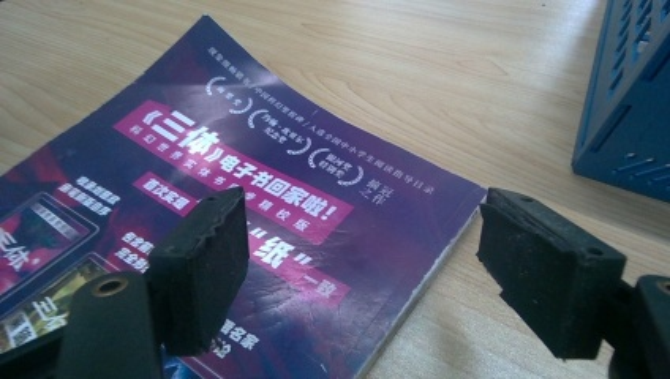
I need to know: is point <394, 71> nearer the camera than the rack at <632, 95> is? No.
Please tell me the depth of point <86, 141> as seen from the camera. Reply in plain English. Close to 17.4 cm.
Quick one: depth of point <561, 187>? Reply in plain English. 15.6 cm from the camera.
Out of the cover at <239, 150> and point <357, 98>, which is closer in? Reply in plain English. The cover at <239, 150> is closer.
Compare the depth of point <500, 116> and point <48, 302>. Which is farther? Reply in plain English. Point <500, 116> sits farther back.
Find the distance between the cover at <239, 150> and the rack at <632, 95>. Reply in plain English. roughly 16.4 cm
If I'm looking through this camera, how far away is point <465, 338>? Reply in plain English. Roughly 12.0 cm from the viewpoint.
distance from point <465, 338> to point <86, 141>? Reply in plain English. Best guess: 19.7 cm.
